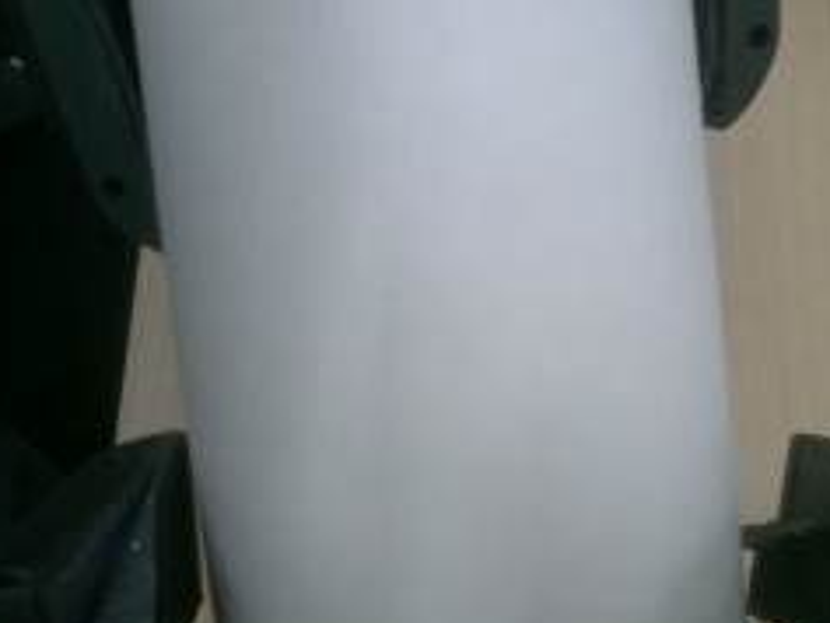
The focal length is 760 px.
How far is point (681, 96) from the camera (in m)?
0.072
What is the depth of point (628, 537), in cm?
6.8
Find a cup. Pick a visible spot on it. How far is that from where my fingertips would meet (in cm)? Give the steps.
Where the fingertips would meet: at (474, 478), depth ≈ 11.2 cm
Cup: at (446, 435), depth ≈ 6.5 cm
Forward = object depth − fingertip depth = 6.5 − 11.2 = -4.7 cm
Right of the fingertips ≈ -0.6 cm
Down from the fingertips ≈ -0.7 cm
Total distance = √(forward² + right² + down²) = √((-4.7)² + (-0.6)² + (-0.7)²) = 4.8 cm
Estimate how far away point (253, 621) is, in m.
0.075
